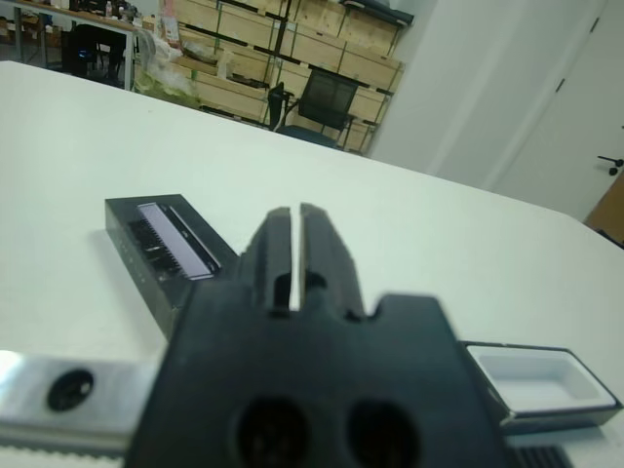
Question: Is the camera more than 0.3 m away from the surface at (199, 135)?
Answer: yep

Question: How far back from the lens is the surface at (125, 236)? A rough figure will do.
Answer: The depth is 0.17 m.

Question: Where along the depth axis is the surface at (389, 200), counting from the camera? A rough figure will do.
Answer: The camera is 0.46 m from the surface at (389, 200).

Question: How far away does the surface at (473, 303) sit from the point where this was shot? A rough figure will do.
Answer: 0.27 m, roughly.

Question: what is distance of the surface at (396, 250) to the camera
A rough figure will do.
Answer: 0.31 m, roughly.

Question: is the surface at (389, 60) nearer to camera compared to the surface at (173, 243)
Answer: nope

